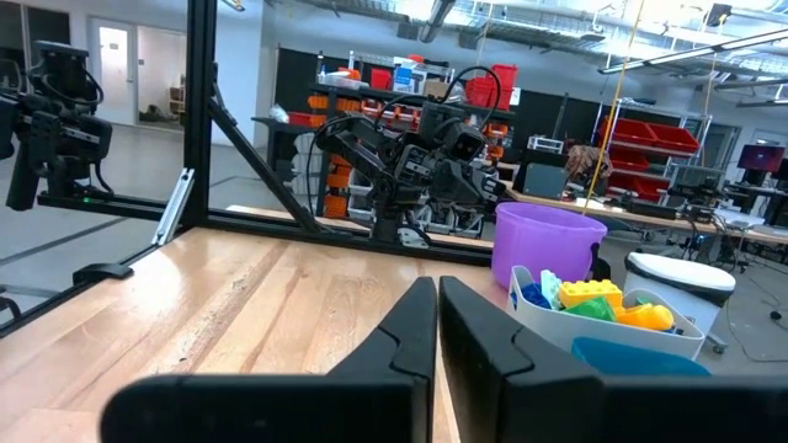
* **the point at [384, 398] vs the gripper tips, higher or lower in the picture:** lower
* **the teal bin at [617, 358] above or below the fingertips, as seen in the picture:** below
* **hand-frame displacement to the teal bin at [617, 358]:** right 21.7 cm, down 22.0 cm, forward 23.9 cm
